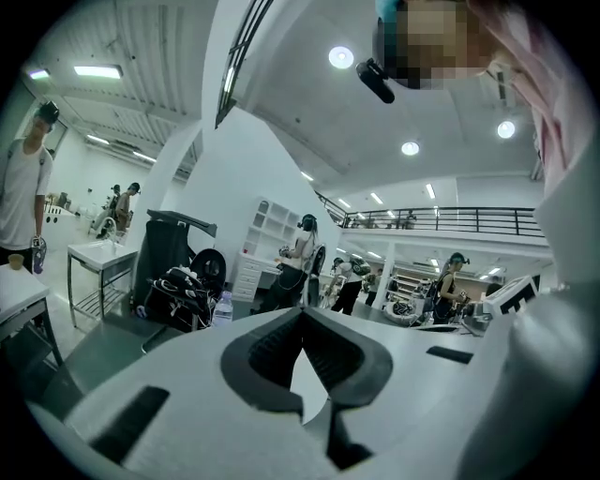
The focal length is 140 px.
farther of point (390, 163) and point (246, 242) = point (390, 163)
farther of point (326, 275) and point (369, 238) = point (369, 238)
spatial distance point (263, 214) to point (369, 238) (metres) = 4.15
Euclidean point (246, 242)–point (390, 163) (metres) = 6.05
